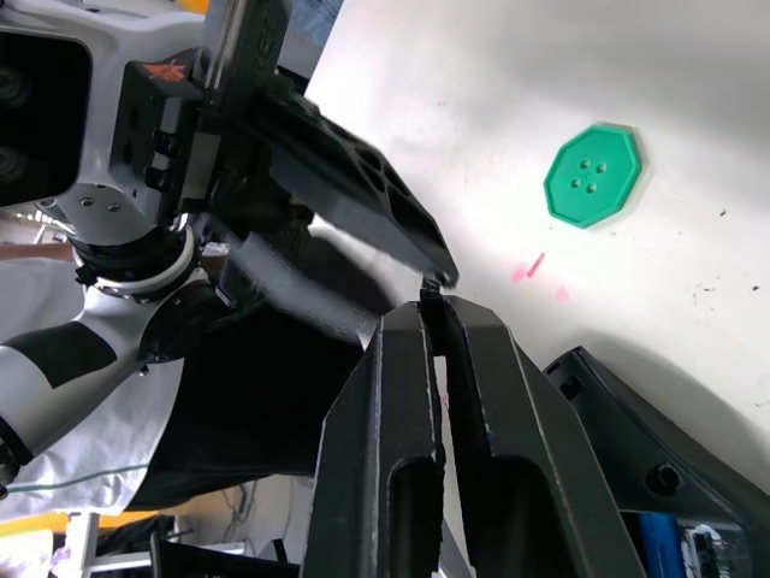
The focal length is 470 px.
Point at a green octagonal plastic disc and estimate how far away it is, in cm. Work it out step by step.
Position in the image: (592, 174)
Edges: (569, 223), (617, 125)
Span in the image = sqrt((617 - 569)**2 + (223 - 125)**2) = 109 px
True span ~ 4.7 cm
Depth = focal length * true span / span in the image = 470 * 4.7 / 109 = 20.3 cm
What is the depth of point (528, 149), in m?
0.249
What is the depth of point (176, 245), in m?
0.281
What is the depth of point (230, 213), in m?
0.137
